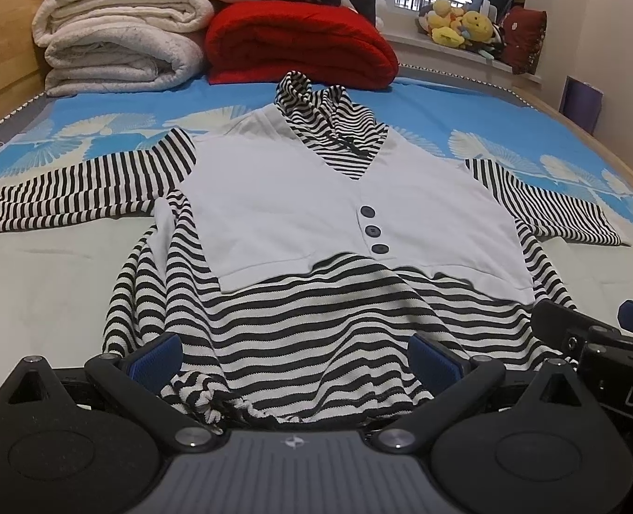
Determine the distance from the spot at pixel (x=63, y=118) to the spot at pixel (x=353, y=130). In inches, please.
29 inches

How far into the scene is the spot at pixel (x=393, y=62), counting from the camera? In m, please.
0.94 meters

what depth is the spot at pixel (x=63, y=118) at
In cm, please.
67 centimeters

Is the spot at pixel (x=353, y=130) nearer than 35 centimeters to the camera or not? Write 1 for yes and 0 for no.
0

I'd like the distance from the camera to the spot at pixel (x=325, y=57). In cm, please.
90 centimeters

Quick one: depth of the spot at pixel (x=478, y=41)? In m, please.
1.36 meters

